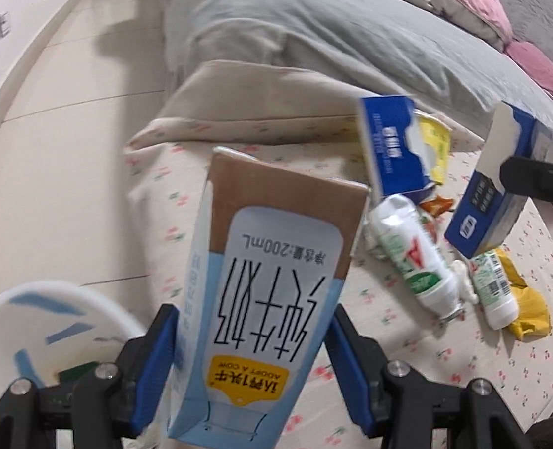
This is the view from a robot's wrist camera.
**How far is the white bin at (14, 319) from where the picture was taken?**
About 17.1 centimetres.

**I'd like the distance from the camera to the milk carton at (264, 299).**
About 8.9 centimetres.

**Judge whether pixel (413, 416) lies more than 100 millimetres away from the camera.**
No.

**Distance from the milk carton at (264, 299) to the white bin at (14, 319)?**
About 23.1 centimetres.

